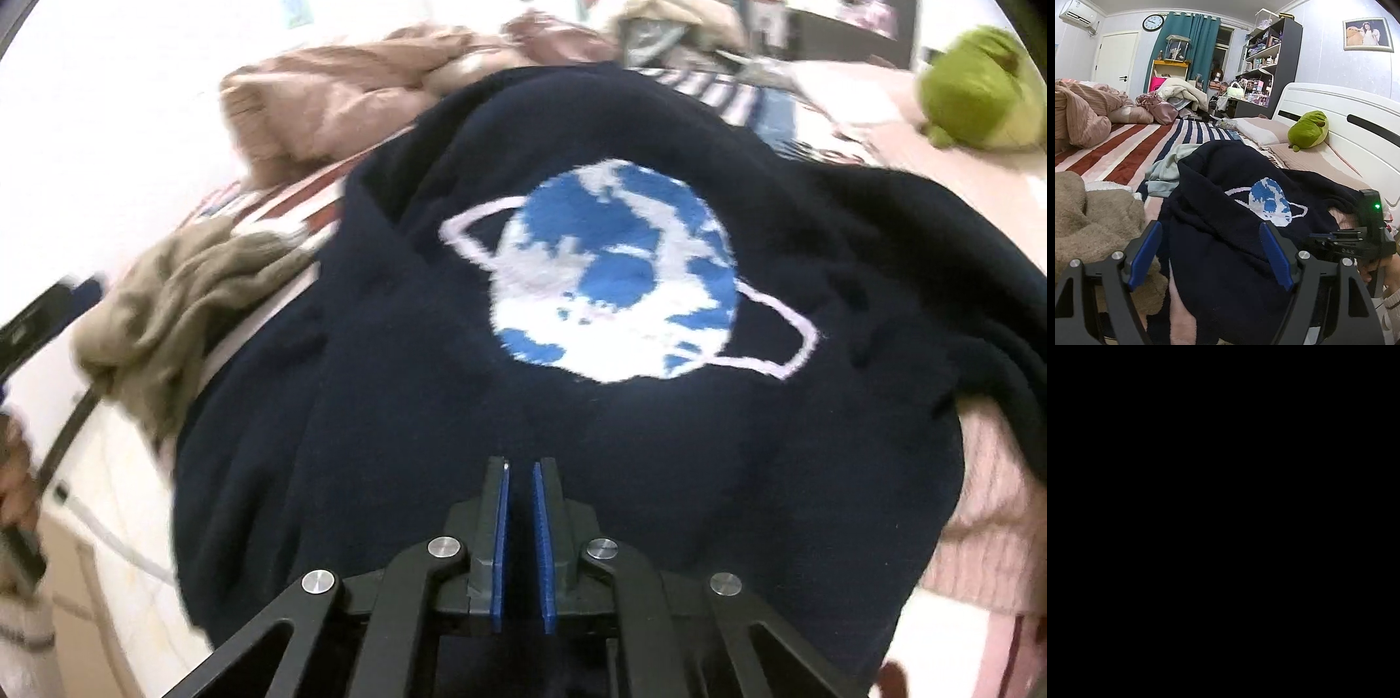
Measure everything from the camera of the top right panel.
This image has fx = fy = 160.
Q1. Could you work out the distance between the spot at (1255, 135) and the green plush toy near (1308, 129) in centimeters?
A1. 38.6 cm

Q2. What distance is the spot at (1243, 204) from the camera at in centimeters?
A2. 35.3 cm

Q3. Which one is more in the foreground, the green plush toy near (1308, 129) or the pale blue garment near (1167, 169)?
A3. the pale blue garment

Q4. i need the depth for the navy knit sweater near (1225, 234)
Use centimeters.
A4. 27.9 cm

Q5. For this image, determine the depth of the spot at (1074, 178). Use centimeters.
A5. 19.3 cm

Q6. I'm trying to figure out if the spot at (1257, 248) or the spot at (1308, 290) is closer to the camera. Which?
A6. the spot at (1308, 290)

